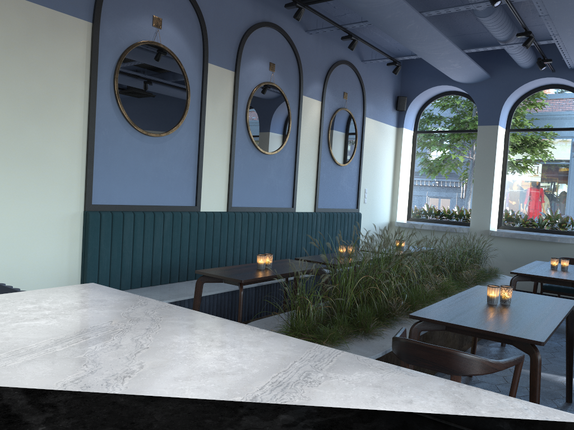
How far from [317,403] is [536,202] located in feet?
27.5

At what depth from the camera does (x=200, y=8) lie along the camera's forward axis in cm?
495

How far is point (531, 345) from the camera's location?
2511 mm

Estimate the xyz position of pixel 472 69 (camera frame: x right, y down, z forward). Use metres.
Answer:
(2.78, -2.19, 7.45)

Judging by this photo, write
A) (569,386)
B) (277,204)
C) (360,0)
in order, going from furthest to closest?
(277,204)
(360,0)
(569,386)

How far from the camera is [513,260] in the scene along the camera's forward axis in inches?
308

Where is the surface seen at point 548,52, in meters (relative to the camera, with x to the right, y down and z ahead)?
(3.97, -2.46, 7.54)

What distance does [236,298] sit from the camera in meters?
4.88

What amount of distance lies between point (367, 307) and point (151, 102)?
271 cm

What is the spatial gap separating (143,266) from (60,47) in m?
1.94

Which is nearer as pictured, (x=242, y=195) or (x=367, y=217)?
(x=242, y=195)

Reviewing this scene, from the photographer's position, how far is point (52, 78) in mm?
3807

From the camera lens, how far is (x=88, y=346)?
0.94 m

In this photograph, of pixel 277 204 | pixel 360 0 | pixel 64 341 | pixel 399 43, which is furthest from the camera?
pixel 399 43

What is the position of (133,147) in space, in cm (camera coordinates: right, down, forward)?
(-137, -60, 445)

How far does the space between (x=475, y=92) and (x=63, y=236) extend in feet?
22.3

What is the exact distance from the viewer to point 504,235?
7630 millimetres

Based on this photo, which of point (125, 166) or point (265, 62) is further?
point (265, 62)

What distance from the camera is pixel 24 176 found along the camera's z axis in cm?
369

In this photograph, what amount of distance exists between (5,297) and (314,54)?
19.5ft

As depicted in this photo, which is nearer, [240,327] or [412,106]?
[240,327]

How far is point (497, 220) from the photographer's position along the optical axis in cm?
840

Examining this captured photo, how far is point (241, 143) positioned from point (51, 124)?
221cm
